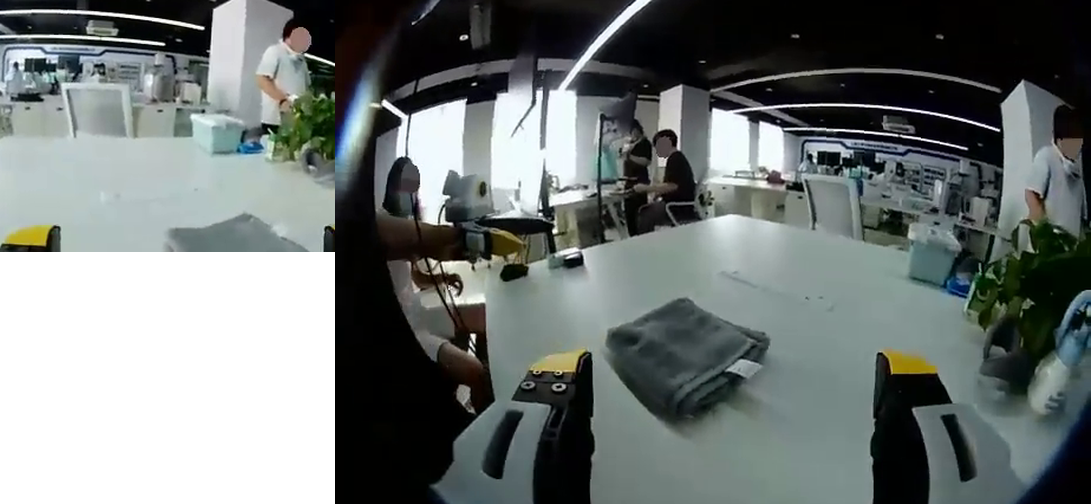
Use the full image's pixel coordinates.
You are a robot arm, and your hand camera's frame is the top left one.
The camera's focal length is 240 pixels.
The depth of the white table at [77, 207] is 47 centimetres.
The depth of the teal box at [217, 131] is 94 centimetres.
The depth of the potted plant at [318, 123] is 71 centimetres.
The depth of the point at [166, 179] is 67 centimetres.
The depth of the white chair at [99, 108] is 127 centimetres.
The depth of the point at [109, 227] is 41 centimetres.
